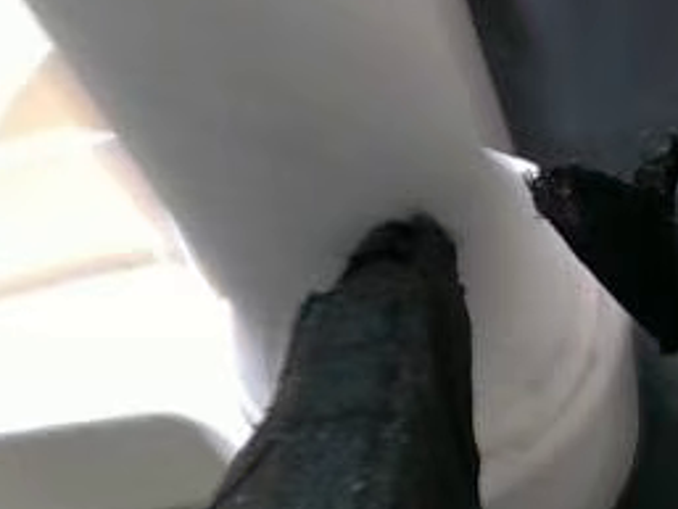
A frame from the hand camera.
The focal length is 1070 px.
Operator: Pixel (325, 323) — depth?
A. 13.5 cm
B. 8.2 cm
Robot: B.
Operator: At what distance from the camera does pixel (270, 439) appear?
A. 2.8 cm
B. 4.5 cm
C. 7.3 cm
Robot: C.
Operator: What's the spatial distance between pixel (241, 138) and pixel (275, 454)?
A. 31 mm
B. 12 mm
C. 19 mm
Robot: A.
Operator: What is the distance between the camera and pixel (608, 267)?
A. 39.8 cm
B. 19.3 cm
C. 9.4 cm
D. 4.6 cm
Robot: C.
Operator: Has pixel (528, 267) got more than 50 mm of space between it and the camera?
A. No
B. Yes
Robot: B.
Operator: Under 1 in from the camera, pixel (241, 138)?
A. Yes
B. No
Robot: B.
